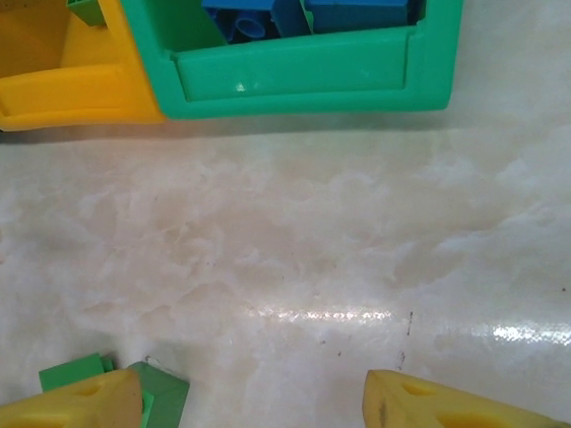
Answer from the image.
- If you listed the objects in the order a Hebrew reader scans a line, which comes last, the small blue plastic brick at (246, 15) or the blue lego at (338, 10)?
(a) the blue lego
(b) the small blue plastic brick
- (b) the small blue plastic brick
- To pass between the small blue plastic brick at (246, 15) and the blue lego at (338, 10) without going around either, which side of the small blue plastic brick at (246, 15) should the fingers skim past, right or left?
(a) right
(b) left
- (a) right
